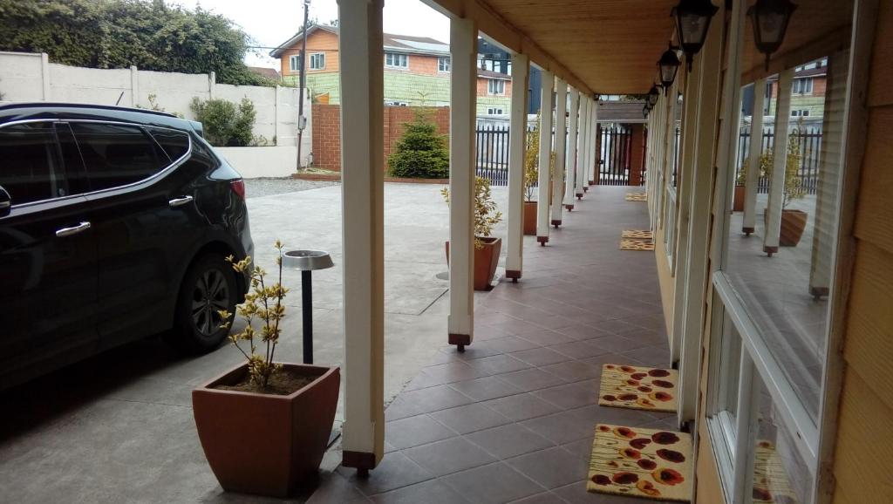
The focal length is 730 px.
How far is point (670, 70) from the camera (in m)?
5.73
